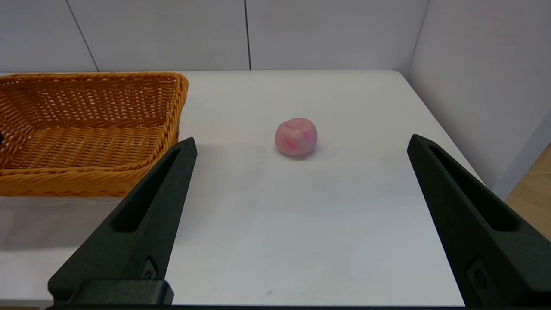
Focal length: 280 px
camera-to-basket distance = 45.9 centimeters
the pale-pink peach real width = 6.1 centimeters
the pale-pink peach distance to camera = 39.1 centimeters
